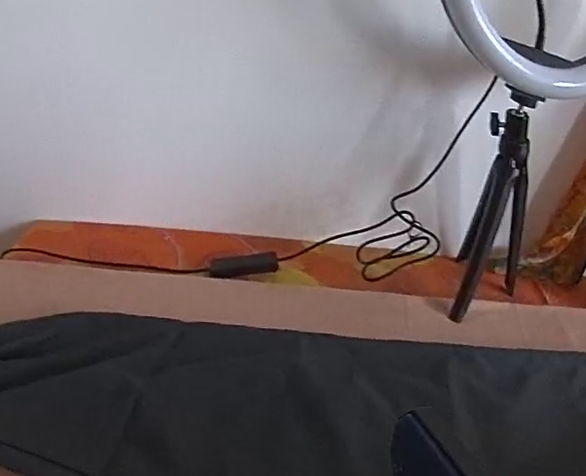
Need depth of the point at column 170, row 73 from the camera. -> The point at column 170, row 73 sits about 0.534 m away.
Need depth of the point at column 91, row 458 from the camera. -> The point at column 91, row 458 sits about 0.315 m away.
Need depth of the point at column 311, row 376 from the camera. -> The point at column 311, row 376 sits about 0.421 m away.
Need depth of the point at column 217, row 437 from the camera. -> The point at column 217, row 437 sits about 0.351 m away.
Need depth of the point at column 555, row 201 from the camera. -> The point at column 555, row 201 sits about 0.634 m away.
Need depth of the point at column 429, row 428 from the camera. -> The point at column 429, row 428 sits about 0.100 m away.
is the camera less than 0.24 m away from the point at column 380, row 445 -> no
